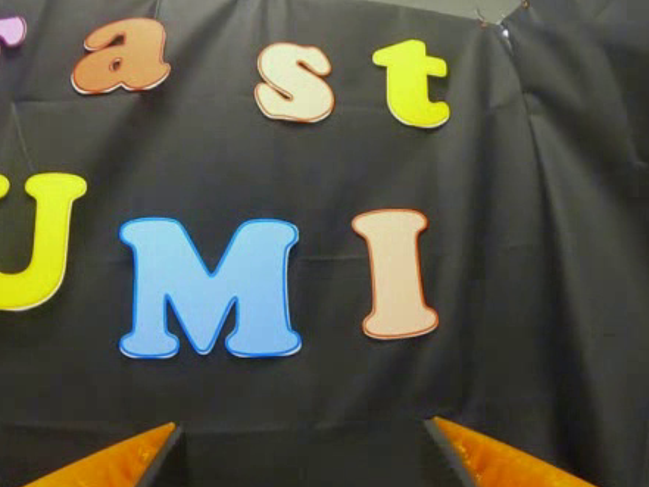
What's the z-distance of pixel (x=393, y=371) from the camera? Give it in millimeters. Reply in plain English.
Along the camera's viewing axis, pixel (x=393, y=371) is 909 millimeters out.

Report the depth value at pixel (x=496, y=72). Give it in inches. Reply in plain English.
From where the picture was taken, pixel (x=496, y=72) is about 46.0 inches away.

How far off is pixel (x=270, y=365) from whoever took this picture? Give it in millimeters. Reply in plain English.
Looking through the camera, pixel (x=270, y=365) is about 878 millimeters away.

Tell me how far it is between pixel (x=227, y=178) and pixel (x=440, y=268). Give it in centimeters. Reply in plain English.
The Euclidean distance from pixel (x=227, y=178) to pixel (x=440, y=268) measures 48.9 centimeters.

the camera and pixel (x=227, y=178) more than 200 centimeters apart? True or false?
False

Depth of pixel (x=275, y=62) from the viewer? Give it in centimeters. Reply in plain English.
From the viewpoint of this photo, pixel (x=275, y=62) is 101.7 centimeters away.

